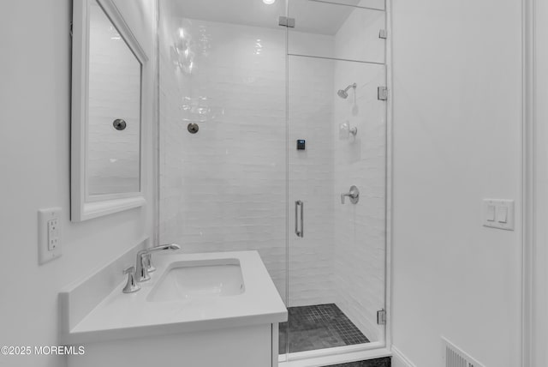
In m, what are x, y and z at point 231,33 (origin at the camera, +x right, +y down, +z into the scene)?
(-0.32, -1.14, 2.05)

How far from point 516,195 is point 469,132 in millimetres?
347

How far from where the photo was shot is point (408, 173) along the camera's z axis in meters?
1.64

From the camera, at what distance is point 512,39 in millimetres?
1043

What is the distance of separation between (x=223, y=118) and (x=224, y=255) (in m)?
1.02

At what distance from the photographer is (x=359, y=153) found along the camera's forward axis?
6.63ft

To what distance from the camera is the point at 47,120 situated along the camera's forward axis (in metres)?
0.68

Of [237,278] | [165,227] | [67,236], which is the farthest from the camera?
[165,227]

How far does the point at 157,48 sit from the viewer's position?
1.80 meters

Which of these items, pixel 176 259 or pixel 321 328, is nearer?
pixel 176 259

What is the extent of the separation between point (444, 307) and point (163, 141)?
6.24 ft

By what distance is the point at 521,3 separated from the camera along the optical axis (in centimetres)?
100

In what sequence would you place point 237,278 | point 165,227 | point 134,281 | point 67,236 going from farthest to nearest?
point 165,227 > point 237,278 > point 134,281 > point 67,236

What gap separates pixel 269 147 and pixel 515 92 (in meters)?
1.40

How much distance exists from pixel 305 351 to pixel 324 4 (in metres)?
2.39

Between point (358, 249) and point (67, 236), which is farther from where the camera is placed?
point (358, 249)

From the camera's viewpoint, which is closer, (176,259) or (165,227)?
(176,259)

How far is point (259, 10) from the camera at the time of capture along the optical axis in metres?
2.00

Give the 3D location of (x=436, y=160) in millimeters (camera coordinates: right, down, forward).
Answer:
(846, -118, 1413)

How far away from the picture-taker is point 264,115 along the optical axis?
2068 millimetres

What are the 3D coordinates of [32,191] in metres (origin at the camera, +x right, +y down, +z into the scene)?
(-0.56, 0.02, 0.62)

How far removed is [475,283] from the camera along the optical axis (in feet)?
3.90

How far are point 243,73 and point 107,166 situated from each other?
53.2 inches
